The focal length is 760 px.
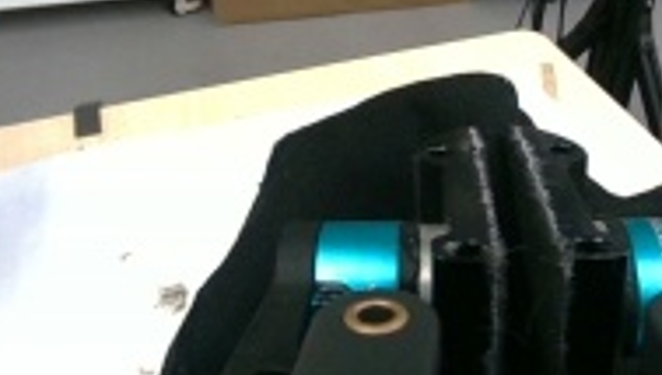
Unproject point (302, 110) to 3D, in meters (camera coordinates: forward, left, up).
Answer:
(0.650, 0.022, 0.066)

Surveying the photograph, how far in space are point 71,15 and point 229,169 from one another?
182.1 cm

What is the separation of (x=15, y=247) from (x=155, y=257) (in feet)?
0.318

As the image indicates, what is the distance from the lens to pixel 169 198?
0.569m

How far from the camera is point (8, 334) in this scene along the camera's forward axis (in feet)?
1.572

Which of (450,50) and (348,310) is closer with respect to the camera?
(348,310)

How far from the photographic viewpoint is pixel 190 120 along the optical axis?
0.666 meters

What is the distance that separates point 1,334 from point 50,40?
5.917 feet

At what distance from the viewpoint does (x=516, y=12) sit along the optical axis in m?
2.140

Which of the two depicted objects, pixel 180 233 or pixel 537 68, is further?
pixel 537 68

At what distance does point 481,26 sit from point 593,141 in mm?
1547

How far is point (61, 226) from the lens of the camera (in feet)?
1.809

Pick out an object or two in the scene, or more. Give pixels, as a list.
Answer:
- cap [352, 155]

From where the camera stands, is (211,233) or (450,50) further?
(450,50)

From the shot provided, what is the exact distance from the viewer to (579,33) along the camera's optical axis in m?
1.508

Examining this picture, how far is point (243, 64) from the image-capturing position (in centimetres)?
199.0

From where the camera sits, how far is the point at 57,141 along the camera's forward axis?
0.664 meters

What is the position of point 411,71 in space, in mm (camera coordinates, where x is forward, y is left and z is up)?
(724, -79, 111)
